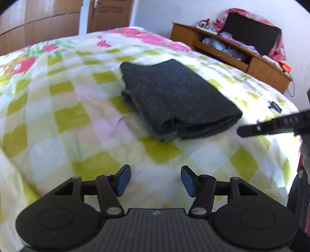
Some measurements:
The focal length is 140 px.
Q1. How far is the bed at column 64, row 116 located from the spot at pixel column 125, row 178? Reply in plain English.
A1. The distance separating the bed at column 64, row 116 and the spot at pixel column 125, row 178 is roughly 0.163 m.

Q2. So how far away from us is the folded pants at column 174, row 99 in this picture? Reply in plain English.
A2. Looking through the camera, the folded pants at column 174, row 99 is about 0.243 m away.

Q3. Give the 3D distance separating the folded pants at column 174, row 99 and the television at column 251, row 33. Reply in plain English.
A3. The segment joining the folded pants at column 174, row 99 and the television at column 251, row 33 has a length of 1.535 m.

